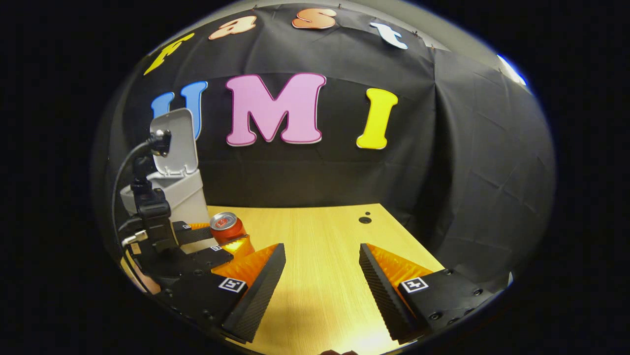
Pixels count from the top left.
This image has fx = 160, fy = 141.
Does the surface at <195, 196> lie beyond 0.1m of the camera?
Yes.
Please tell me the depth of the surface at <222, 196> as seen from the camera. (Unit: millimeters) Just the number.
633
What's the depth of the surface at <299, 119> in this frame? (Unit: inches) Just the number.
21.3
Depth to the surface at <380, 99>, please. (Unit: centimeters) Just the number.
55.8
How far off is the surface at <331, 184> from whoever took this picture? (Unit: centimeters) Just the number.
70.8
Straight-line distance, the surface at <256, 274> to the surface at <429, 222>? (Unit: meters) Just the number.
0.988
